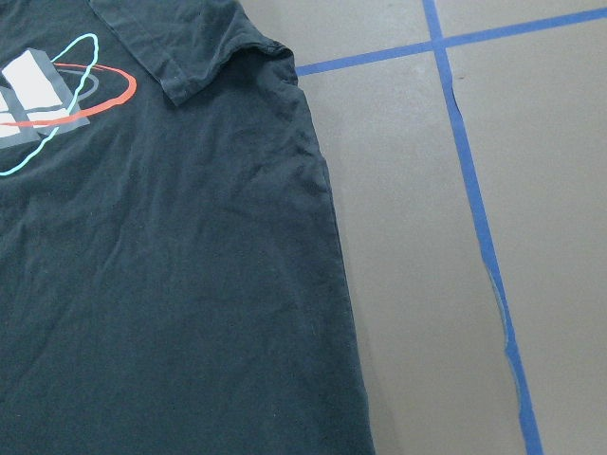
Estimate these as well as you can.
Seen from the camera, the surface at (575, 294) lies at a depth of 299 millimetres.
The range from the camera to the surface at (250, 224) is 351 millimetres.
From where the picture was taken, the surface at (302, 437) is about 293 millimetres away.
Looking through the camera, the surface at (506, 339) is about 297 millimetres away.
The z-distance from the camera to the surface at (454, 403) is 290 millimetres.
